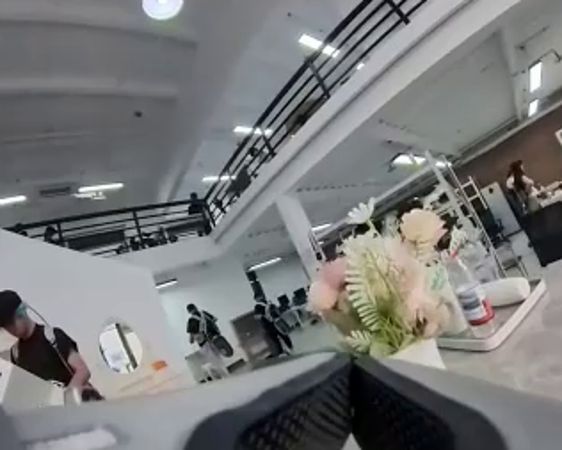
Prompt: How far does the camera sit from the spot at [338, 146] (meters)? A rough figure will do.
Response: 3.2m.

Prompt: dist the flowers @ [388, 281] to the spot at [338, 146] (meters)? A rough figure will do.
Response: 3.2m.

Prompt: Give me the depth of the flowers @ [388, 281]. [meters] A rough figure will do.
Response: 0.2m.

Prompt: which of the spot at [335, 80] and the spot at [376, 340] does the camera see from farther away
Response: The spot at [335, 80].

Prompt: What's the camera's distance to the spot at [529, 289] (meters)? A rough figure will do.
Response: 0.5m.

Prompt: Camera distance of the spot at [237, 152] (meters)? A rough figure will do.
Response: 5.1m.

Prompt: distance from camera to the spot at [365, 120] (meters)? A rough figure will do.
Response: 2.7m.

